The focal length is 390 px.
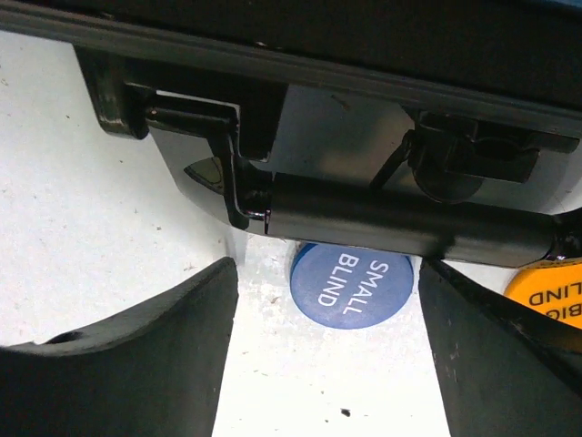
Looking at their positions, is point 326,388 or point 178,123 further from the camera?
point 326,388

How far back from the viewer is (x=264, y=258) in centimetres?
15.2

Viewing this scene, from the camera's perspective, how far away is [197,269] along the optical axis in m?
0.156

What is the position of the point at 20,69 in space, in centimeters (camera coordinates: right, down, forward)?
(-7.9, -4.3, 12.2)

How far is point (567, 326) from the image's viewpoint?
7.8 cm

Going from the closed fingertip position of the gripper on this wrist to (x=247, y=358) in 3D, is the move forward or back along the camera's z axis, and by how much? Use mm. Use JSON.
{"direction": "forward", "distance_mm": 32}

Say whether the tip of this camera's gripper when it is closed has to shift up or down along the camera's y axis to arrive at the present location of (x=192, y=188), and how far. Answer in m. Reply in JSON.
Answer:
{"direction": "up", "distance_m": 0.026}

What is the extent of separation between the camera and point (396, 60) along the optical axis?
6.4cm

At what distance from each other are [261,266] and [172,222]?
37mm

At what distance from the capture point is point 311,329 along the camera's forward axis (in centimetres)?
17.0

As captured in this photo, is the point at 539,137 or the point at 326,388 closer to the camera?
the point at 539,137

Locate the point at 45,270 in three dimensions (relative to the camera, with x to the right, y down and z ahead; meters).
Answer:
(-0.094, 0.020, 0.159)

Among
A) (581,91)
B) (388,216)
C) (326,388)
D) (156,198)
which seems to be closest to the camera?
(581,91)

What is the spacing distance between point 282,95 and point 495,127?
4.1 cm

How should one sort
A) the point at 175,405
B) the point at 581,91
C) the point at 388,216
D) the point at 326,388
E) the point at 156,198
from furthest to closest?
1. the point at 326,388
2. the point at 156,198
3. the point at 388,216
4. the point at 175,405
5. the point at 581,91

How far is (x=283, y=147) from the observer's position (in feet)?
0.424

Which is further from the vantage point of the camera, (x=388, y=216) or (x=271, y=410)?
(x=271, y=410)

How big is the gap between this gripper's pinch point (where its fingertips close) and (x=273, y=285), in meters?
0.025

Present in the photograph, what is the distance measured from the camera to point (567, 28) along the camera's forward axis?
59 mm

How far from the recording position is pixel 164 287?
0.161m

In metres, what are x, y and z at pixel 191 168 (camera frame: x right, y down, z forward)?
(-0.024, -0.012, 0.098)

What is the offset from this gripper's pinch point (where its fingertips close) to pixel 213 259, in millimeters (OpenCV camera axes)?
(-44, -2, 5)

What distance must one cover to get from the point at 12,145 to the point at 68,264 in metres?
0.048

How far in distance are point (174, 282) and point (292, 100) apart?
0.283ft

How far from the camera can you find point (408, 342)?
0.172m

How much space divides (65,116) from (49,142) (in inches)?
0.44

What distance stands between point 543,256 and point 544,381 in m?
0.070
